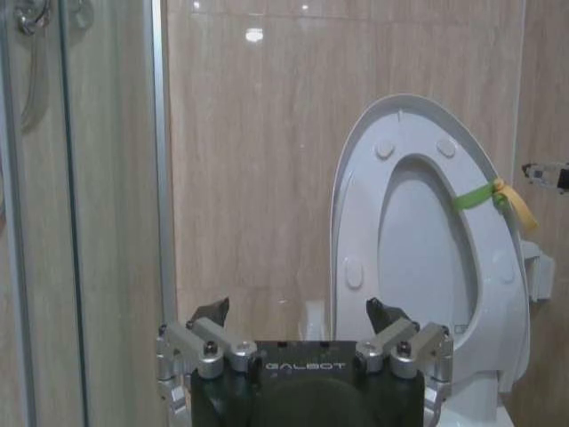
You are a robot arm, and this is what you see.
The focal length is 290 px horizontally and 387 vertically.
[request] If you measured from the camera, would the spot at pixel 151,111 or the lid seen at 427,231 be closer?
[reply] The lid seen at 427,231 is in front.
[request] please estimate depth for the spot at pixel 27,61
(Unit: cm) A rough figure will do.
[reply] It's 82 centimeters away.
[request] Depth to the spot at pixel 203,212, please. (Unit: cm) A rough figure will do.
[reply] It's roughly 89 centimeters from the lens.
